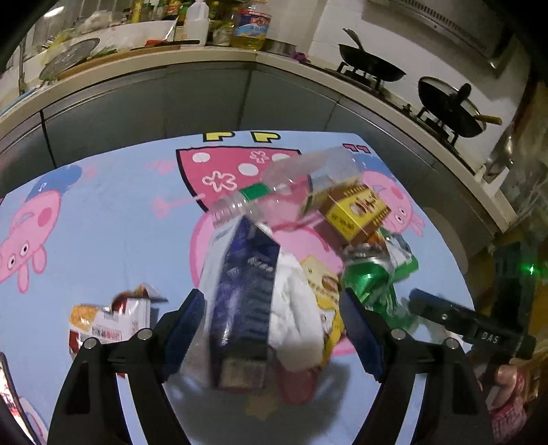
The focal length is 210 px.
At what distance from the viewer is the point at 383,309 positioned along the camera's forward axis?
17.9cm

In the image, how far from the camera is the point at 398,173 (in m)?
0.580

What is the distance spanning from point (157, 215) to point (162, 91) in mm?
519

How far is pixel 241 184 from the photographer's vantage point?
0.263 m

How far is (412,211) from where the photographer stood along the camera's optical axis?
1.172 feet

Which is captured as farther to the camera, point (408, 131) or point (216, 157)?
point (408, 131)

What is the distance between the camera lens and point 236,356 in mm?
103

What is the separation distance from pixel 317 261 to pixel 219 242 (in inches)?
4.63

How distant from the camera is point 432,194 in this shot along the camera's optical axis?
533mm

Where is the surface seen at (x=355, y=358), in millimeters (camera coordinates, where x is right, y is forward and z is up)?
(86, 174, -126)

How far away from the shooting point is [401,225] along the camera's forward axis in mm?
316

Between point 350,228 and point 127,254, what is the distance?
0.226 metres

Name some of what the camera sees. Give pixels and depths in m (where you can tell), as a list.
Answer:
- yellow-brown box (356,209): 0.214 m
- red-and-white wrapper (106,325): 0.115 m
- clear plastic bottle (291,178)
- crushed green can (370,281): 0.167 m
- blue cartoon-pig mat (103,223): 0.181 m
- dark blue carton (247,274): 0.132 m

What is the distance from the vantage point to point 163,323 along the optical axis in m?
0.075

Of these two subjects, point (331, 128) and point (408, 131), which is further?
point (331, 128)

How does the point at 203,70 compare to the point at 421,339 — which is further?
the point at 203,70

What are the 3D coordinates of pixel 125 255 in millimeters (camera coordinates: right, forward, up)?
(-144, 172, -20)

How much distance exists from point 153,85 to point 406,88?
112.9 cm
